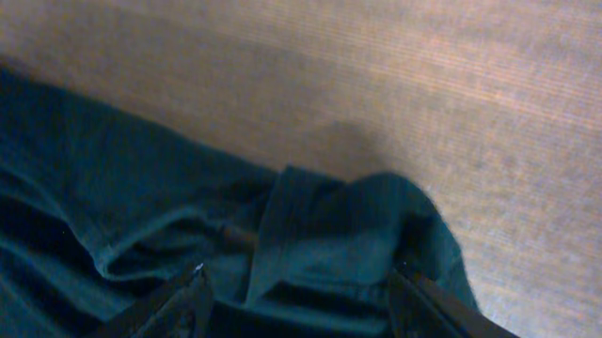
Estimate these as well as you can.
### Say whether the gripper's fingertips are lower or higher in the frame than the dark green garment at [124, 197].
Lower.

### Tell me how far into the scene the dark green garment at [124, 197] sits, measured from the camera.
Approx. 17.4 cm.

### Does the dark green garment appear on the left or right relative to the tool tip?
Left.

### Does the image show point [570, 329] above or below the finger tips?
Below.

